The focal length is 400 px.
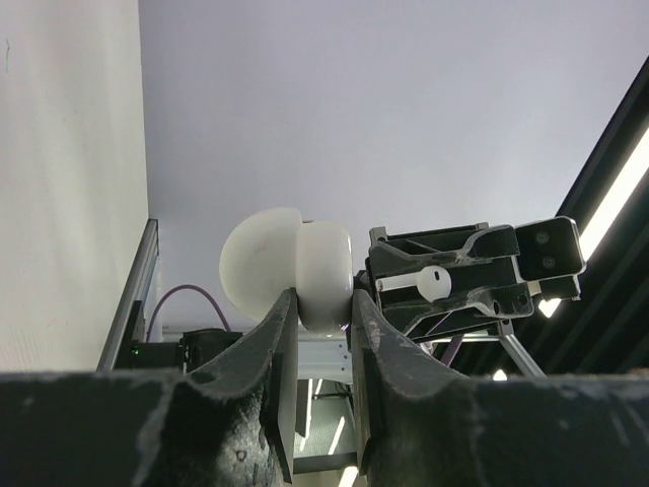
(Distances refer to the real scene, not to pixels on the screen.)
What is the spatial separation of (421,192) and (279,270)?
73.5 cm

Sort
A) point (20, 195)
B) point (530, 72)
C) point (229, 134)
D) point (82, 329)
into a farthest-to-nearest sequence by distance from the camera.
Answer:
point (530, 72) → point (229, 134) → point (82, 329) → point (20, 195)

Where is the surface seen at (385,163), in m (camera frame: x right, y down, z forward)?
(0.109, -0.157, 0.787)

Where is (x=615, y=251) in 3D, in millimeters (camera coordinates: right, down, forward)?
(1395, 41, 1920)

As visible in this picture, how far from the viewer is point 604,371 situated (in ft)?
5.86

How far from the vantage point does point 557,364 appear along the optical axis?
6.549ft

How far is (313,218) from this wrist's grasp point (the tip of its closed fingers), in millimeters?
678

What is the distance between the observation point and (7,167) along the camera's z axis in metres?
0.21

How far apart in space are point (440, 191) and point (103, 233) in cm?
65.3

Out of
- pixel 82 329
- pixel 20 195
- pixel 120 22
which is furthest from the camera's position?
pixel 120 22

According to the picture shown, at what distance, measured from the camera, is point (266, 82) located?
2.144 ft

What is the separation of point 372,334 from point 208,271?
0.80 metres

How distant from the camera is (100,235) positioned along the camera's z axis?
0.40 m

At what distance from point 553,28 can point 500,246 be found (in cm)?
65.3

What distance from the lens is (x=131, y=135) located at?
51.3cm

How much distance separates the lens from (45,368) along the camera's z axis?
27.9 centimetres

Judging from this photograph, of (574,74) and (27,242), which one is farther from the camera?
(574,74)

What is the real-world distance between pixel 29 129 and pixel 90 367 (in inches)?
9.97

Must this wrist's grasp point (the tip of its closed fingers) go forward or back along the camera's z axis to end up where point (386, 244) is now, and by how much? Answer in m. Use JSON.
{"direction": "forward", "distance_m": 0.088}

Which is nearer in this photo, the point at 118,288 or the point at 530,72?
the point at 118,288

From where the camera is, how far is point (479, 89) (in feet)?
2.42

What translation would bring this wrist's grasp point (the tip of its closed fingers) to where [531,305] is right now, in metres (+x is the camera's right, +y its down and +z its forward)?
(0.136, 0.023, 0.112)

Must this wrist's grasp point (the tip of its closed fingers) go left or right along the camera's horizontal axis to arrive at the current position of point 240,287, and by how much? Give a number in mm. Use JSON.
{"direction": "left", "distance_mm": 31}

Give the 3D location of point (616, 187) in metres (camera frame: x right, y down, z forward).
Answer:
(1.377, -0.268, 1.888)

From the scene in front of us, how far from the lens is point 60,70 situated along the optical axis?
27.6 centimetres

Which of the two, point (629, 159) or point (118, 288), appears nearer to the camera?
point (118, 288)

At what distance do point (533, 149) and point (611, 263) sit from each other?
1.47 meters
